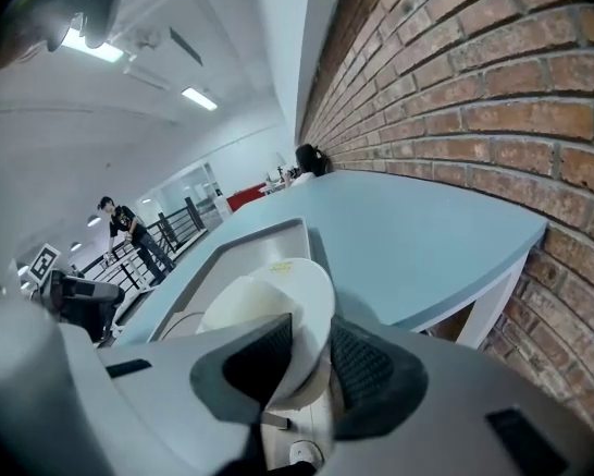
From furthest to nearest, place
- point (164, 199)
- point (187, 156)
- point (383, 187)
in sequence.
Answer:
1. point (164, 199)
2. point (187, 156)
3. point (383, 187)

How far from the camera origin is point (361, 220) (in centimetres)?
30.4

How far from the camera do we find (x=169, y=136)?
3.374 metres

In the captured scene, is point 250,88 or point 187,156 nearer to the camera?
point 250,88

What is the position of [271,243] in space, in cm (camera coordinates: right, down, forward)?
(-5.1, 1.1, 32.6)

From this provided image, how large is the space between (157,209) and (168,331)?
5.808 m

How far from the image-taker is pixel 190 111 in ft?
10.328

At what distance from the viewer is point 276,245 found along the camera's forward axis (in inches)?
12.22

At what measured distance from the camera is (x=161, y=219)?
3750 millimetres

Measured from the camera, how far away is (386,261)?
0.183 meters

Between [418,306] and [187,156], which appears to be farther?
[187,156]

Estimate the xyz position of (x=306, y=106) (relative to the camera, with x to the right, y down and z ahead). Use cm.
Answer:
(7.2, -131.2, 137.7)

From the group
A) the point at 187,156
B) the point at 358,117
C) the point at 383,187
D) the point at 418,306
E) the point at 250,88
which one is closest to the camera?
the point at 418,306

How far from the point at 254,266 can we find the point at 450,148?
480 mm

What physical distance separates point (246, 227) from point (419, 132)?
2.002ft

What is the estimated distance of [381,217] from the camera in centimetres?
28.6

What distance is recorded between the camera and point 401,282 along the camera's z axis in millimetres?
149

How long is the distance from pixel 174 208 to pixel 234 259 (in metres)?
5.584

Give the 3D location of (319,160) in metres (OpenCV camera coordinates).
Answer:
(0.202, -0.724, 1.443)

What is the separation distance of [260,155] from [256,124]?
0.791 meters

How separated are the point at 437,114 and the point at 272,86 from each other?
460.9 cm

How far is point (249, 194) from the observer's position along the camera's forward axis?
12.273 ft

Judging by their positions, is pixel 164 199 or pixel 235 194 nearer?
pixel 235 194
